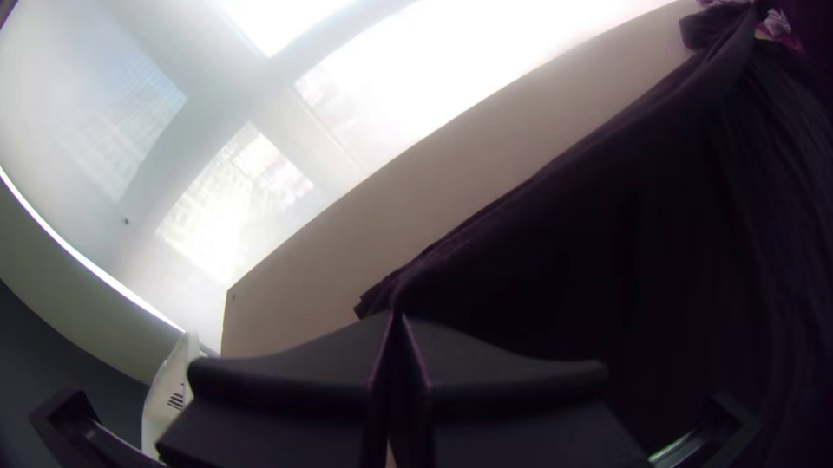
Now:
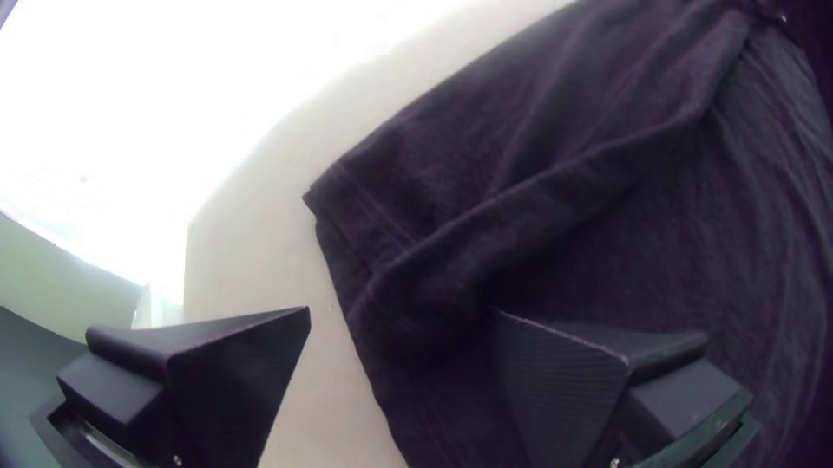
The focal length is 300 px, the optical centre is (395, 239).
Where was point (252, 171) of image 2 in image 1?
[300, 256]
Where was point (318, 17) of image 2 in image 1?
[371, 93]
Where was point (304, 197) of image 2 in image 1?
[354, 308]
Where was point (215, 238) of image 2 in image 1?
[258, 317]
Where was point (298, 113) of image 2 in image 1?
[349, 203]
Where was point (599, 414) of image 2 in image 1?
on the gripper
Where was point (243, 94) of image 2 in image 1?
[292, 165]
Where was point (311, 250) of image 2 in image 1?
hidden
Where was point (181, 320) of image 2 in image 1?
hidden
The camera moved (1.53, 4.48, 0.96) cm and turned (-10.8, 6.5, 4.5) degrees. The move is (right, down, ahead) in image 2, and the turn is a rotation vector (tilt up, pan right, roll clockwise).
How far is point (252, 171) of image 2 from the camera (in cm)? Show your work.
Match in image 1: (300, 256)
Lens distortion: too large to triangulate
Depth ≈ 29.6 cm
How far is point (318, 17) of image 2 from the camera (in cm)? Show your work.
Match in image 1: (371, 93)
Lens distortion: too large to triangulate
Depth ≈ 34.1 cm
